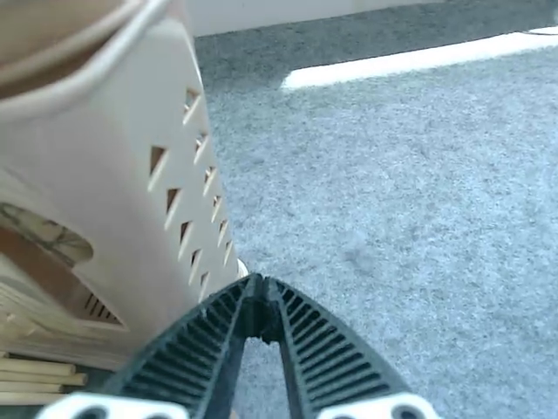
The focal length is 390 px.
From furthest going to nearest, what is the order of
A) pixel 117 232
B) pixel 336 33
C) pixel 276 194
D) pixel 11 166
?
1. pixel 336 33
2. pixel 276 194
3. pixel 117 232
4. pixel 11 166

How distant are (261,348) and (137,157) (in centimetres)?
13.2

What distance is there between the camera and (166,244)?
0.380ft

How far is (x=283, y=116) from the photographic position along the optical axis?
1.036 feet

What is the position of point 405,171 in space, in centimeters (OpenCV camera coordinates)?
(8.0, -2.6, 27.1)

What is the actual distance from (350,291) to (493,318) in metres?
0.072

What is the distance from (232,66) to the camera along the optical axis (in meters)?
0.367

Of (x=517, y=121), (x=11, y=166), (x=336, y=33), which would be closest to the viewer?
(x=11, y=166)

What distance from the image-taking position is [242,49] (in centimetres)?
38.8

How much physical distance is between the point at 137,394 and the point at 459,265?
0.627 feet

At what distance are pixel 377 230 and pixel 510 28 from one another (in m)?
0.303

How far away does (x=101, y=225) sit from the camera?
0.312 feet

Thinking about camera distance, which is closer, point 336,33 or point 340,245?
point 340,245

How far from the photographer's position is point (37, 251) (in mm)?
121

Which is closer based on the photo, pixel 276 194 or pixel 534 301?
pixel 534 301

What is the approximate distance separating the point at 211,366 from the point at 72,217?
4.6 cm

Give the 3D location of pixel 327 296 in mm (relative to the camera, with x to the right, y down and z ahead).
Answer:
(20, 46, 211)

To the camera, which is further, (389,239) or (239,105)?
(239,105)

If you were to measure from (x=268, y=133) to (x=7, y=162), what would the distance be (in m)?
0.236

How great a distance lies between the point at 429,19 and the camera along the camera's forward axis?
414 millimetres

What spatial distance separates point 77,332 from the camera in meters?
0.167

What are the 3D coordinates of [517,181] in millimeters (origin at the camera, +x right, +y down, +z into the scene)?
(151, -19, 262)

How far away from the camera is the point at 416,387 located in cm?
18.0
